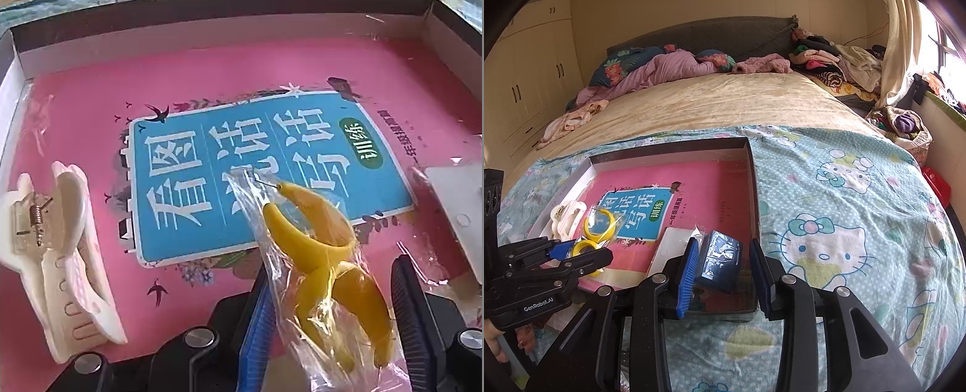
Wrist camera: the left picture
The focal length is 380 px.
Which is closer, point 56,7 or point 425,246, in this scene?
point 425,246

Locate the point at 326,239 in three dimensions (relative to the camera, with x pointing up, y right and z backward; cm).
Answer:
(-1.3, 2.6, -11.2)

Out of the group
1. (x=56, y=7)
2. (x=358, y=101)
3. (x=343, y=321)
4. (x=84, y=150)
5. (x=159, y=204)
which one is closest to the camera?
(x=343, y=321)

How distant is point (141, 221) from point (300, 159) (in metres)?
0.07

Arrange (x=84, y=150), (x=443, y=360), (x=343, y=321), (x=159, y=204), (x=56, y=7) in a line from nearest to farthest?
(x=443, y=360) → (x=343, y=321) → (x=159, y=204) → (x=84, y=150) → (x=56, y=7)

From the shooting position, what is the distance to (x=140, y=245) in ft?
0.46

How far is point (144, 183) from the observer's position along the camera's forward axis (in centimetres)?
16.0

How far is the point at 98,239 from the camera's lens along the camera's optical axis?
5.63 inches

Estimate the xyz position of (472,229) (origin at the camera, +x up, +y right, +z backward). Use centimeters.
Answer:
(-1.5, 9.5, -13.5)

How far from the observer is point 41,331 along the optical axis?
12.1 cm

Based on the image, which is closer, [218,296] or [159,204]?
[218,296]

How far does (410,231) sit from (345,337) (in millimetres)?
68

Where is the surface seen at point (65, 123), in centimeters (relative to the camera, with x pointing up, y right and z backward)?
(3.6, -9.5, -18.5)

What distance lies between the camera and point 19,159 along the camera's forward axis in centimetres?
17.0

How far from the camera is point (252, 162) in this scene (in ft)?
0.54

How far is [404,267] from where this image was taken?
0.10 m

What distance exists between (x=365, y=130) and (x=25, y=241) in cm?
15.7

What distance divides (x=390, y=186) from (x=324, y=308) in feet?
0.28

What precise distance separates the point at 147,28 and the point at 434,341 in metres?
0.22

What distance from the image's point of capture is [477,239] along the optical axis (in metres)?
0.13

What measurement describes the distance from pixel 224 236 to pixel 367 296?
0.201 ft

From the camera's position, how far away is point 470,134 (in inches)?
7.24

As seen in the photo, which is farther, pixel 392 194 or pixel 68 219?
pixel 392 194
